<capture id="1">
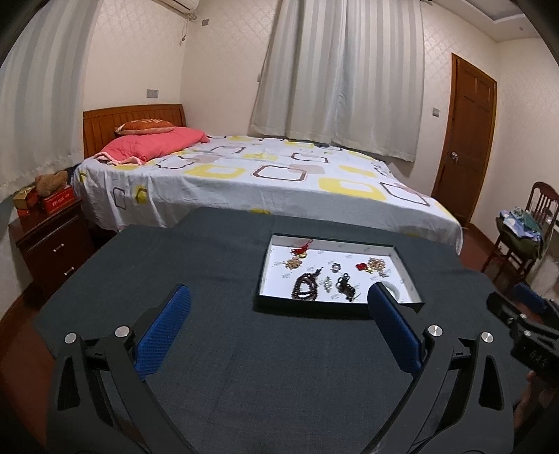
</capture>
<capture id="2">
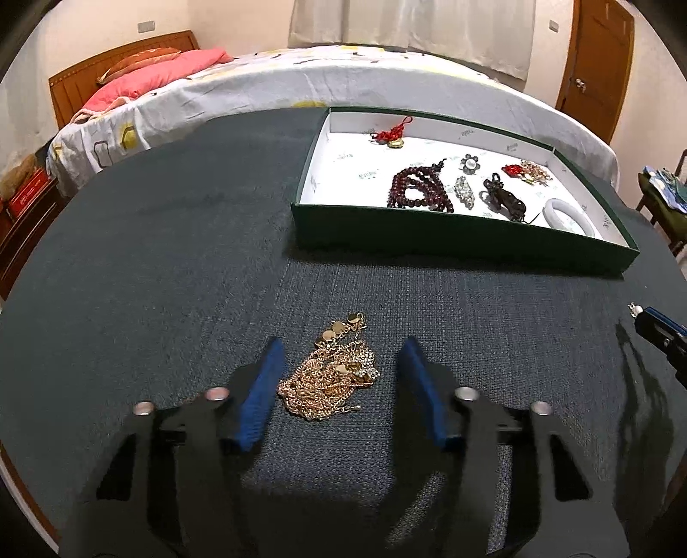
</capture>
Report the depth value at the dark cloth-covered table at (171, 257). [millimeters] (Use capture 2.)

Approximately 161 mm.

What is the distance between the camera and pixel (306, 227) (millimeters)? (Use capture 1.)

Approximately 667 mm.

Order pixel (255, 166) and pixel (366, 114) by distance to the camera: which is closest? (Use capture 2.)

Pixel (255, 166).

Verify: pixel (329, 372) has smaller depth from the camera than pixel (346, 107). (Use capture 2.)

Yes.

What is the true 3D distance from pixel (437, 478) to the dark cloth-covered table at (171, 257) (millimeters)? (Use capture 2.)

Approximately 207 mm.

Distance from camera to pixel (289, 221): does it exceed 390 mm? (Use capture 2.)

No.

